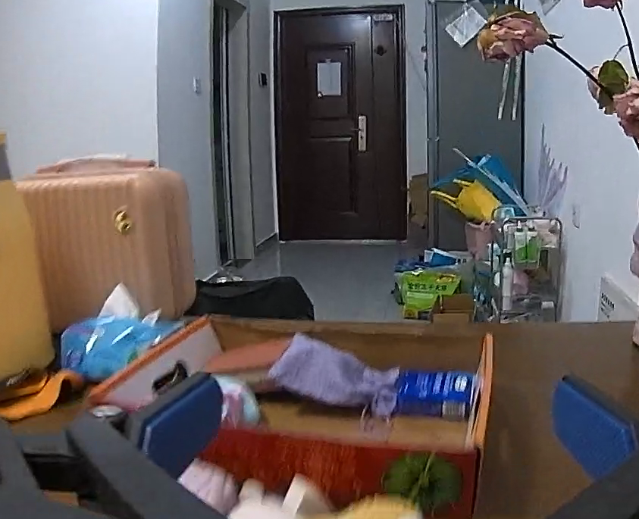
### The surface at x=330, y=122: more than 10 meters from the lens or not? Answer yes or no.
No.

### In this picture, how far from the camera is the surface at x=534, y=161? No need to be exact.
2.7 meters.

### The surface at x=330, y=122 and the surface at x=534, y=161: distance? No need to be exact.
2.5 meters.

### I want to know how far the surface at x=361, y=143 is from the surface at x=166, y=17. No need to be exact.
2.4 meters.

### Judge whether the surface at x=166, y=17 lies more than 4.3 meters away from the camera. Answer yes or no.
No.

### The surface at x=302, y=11 vs the surface at x=415, y=311: is the first one nearer the camera? Answer yes or no.
No.

